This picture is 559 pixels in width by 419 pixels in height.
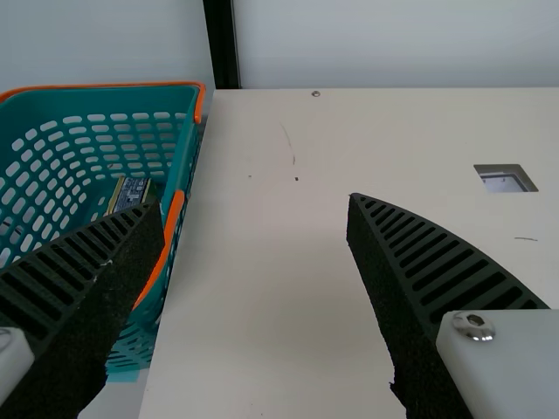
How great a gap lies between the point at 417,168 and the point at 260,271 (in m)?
0.25

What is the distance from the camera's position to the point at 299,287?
34.2 cm

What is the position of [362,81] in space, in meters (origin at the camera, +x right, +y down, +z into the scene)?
(0.149, -0.222, 0.616)

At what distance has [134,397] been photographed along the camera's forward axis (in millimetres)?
360

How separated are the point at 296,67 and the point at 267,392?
507mm

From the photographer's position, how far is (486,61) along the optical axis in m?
0.59

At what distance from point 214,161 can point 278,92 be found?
19.0 cm

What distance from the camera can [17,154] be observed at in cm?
45.9

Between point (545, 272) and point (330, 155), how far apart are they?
0.902 ft

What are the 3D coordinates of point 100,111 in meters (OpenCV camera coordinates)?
(-0.282, -0.146, 0.532)

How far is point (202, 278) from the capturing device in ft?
1.14

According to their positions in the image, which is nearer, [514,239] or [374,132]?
[514,239]

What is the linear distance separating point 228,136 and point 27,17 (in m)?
0.38

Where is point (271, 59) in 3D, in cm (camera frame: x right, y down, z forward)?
(-1.5, -24.8, 58.4)

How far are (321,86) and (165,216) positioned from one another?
0.42m

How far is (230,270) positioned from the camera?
0.35 m

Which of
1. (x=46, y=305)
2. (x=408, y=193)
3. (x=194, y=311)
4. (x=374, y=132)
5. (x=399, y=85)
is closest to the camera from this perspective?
(x=46, y=305)

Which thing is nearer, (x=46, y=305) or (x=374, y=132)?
(x=46, y=305)

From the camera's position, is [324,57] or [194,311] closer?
[194,311]

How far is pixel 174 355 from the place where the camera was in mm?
298

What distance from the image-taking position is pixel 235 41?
0.54m

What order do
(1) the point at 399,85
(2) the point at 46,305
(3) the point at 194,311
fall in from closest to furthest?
(2) the point at 46,305 → (3) the point at 194,311 → (1) the point at 399,85

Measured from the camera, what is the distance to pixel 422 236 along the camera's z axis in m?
0.10
